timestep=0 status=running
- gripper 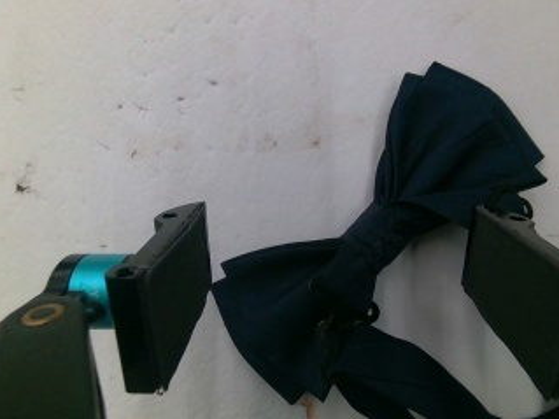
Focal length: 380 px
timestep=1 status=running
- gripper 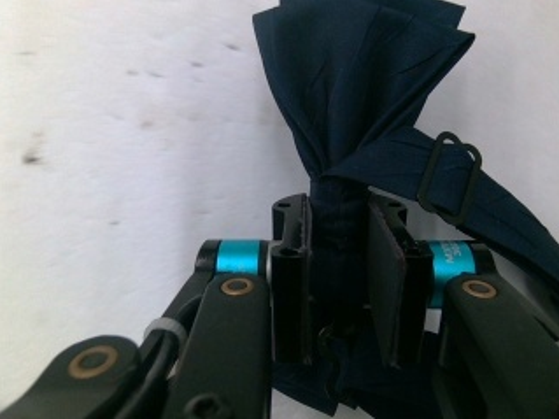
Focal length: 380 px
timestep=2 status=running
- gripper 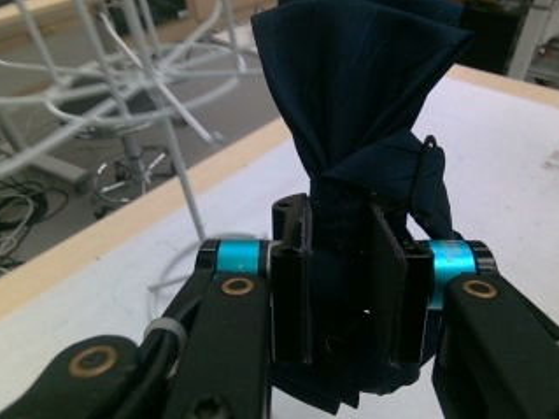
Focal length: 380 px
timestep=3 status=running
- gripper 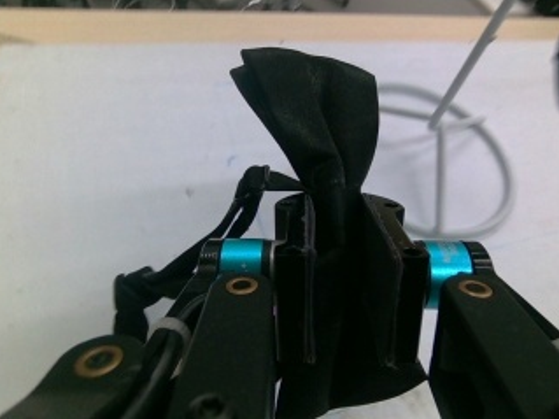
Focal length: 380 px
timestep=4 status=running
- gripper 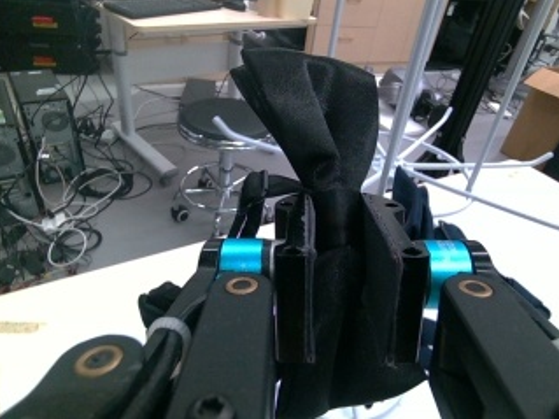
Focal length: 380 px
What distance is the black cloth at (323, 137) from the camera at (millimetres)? 86
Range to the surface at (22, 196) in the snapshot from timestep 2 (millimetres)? 1462
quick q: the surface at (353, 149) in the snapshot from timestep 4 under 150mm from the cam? Yes
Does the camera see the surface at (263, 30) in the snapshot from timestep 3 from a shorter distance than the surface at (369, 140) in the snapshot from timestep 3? No
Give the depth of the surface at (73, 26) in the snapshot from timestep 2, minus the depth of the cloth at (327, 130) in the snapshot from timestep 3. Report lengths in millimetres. 1558
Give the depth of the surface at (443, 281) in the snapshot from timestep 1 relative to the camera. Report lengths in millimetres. 78
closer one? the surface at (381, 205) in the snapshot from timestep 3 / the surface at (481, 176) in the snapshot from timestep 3 surface at (381, 205) in the snapshot from timestep 3
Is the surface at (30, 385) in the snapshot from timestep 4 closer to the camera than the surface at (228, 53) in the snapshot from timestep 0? No
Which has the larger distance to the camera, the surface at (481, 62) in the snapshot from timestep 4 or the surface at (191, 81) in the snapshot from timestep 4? surface at (191, 81) in the snapshot from timestep 4
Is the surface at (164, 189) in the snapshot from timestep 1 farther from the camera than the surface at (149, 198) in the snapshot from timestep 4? No
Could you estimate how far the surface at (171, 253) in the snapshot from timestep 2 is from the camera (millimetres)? 378
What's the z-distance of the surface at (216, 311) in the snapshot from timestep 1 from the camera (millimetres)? 66
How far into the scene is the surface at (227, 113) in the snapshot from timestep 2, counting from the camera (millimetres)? 2015
